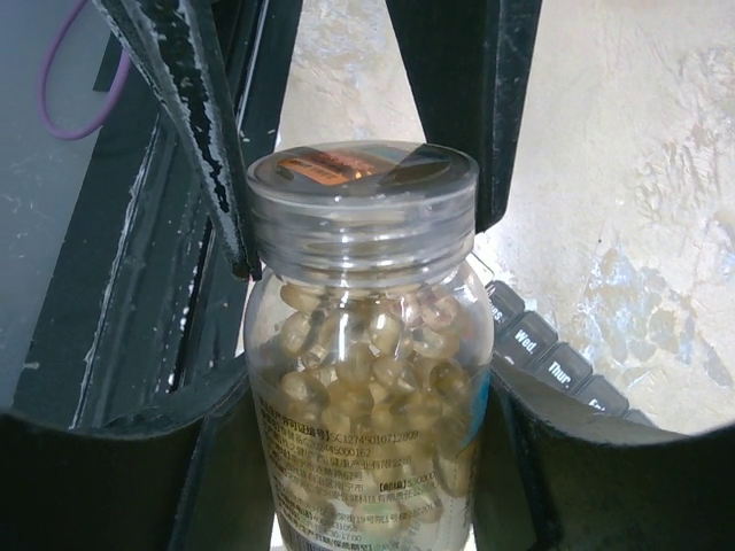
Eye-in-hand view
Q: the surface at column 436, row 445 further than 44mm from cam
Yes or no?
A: yes
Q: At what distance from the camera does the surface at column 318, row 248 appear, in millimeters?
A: Maybe 71mm.
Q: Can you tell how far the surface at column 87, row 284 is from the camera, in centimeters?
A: The camera is 33.6cm from the surface at column 87, row 284.
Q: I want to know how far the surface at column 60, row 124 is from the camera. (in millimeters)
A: I'd estimate 380mm.
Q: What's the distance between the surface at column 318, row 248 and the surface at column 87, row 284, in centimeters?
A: 33.7cm or so.
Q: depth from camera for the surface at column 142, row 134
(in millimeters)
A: The camera is 371mm from the surface at column 142, row 134.
